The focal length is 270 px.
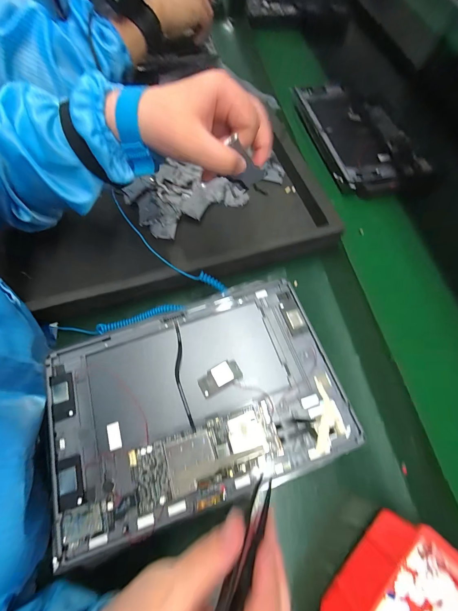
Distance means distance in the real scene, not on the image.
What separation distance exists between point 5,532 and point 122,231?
1.088ft

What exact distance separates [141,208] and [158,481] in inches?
12.90

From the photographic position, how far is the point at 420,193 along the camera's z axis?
0.43 m

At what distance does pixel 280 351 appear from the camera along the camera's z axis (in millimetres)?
261

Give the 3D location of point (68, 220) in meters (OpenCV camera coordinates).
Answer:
(-0.224, -0.118, 0.370)

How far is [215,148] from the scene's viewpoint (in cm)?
20.4

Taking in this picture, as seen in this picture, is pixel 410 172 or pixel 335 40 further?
pixel 335 40

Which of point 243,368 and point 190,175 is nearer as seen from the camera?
point 243,368

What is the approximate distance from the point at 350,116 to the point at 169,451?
1.901 feet

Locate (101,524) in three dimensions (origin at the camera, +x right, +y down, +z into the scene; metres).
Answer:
(-0.100, 0.171, 0.207)

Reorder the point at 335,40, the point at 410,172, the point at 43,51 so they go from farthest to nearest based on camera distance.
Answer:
1. the point at 335,40
2. the point at 410,172
3. the point at 43,51

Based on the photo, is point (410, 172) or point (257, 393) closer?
point (257, 393)

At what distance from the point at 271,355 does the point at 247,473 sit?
0.333 ft

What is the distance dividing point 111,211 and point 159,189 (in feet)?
0.25

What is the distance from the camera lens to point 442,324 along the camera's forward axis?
51.9 centimetres

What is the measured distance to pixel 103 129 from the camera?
21.3cm

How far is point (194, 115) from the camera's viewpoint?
19.5 cm

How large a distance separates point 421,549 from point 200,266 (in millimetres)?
341

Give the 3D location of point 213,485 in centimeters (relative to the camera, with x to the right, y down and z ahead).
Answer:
(-1.3, 14.6, 21.6)

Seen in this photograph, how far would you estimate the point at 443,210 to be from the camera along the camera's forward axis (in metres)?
0.50

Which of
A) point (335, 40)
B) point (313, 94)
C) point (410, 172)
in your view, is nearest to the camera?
point (410, 172)

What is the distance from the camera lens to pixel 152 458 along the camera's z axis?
0.738 ft

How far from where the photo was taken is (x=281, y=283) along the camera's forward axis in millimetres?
285
